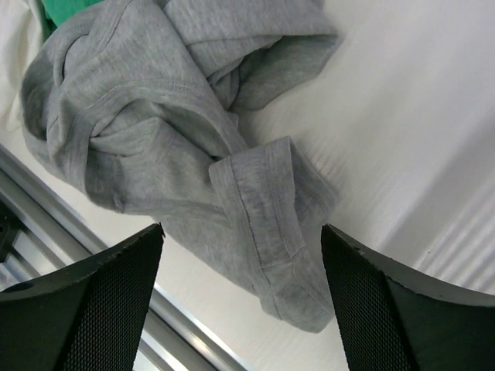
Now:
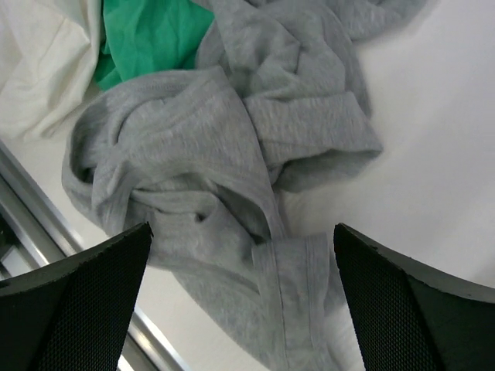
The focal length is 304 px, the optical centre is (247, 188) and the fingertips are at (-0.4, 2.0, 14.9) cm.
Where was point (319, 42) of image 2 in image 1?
out of view
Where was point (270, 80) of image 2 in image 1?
out of view
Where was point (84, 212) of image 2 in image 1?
[56, 173]
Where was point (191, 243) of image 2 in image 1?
[159, 182]
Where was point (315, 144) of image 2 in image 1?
[245, 32]
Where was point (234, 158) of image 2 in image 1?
[165, 69]
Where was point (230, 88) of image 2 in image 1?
out of view
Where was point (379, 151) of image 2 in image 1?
[333, 36]
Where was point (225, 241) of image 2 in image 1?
[182, 165]
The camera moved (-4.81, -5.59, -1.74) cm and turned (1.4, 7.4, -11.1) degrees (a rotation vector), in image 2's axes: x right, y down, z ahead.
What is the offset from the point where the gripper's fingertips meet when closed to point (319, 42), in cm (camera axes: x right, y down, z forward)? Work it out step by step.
Same point in image 1: out of view, so can't triangulate
Depth by eye ≈ 19.3 cm
Right of the camera = (x - centre x) · depth / focal length = (319 - 247) · 19.3 / 304 = 4.6 cm
Down from the camera = (y - centre y) · depth / focal length = (42 - 188) · 19.3 / 304 = -9.3 cm
From the fingertips = (right, down, depth) - fingertips = (4.6, -9.3, 19.3) - (-0.4, 2.0, 14.9) = (5.0, -11.3, 4.4) cm
Between the fingers? no
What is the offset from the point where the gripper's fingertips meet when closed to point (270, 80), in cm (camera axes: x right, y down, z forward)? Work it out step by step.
Same point in image 1: out of view, so can't triangulate
Depth by eye ≈ 18.9 cm
Right of the camera = (x - centre x) · depth / focal length = (270 - 247) · 18.9 / 304 = 1.4 cm
Down from the camera = (y - centre y) · depth / focal length = (80 - 188) · 18.9 / 304 = -6.7 cm
From the fingertips = (right, down, depth) - fingertips = (1.4, -6.7, 18.9) - (-0.4, 2.0, 14.9) = (1.8, -8.7, 4.0) cm
Between the fingers? no
